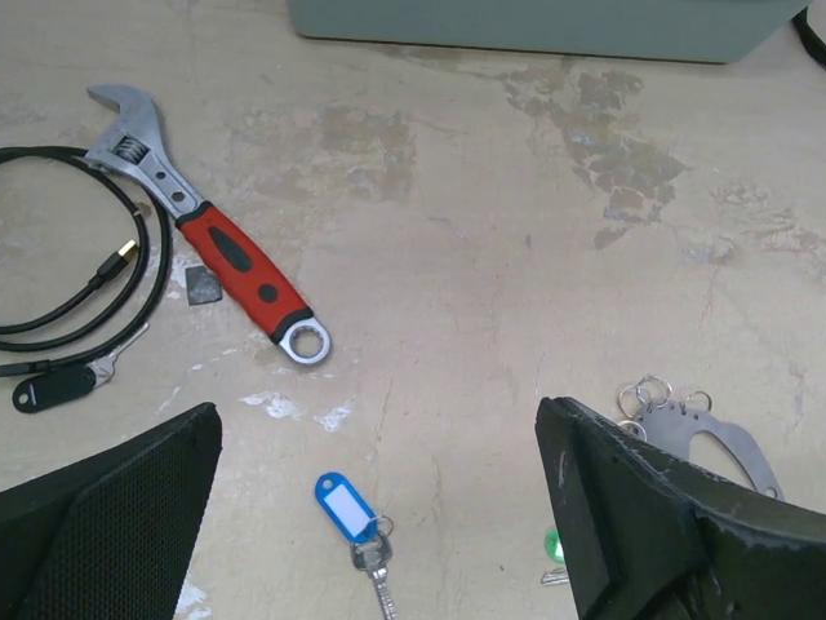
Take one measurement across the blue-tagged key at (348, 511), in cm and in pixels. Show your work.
Physical size ≈ 4.9 cm
Edges: (320, 476), (370, 538)
Size in the image = √((370 - 320)² + (538 - 476)²) = 80 px
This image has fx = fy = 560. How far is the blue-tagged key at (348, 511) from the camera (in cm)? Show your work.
Distance = focal length × physical size / size in the image = 560 × 4.9 / 80 = 34.3 cm
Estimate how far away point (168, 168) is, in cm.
38.7
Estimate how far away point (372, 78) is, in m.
0.446
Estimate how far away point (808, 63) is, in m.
0.516
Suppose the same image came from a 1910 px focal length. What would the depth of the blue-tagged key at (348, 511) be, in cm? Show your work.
Distance = focal length × physical size / size in the image = 1910 × 4.9 / 80 = 117.0 cm
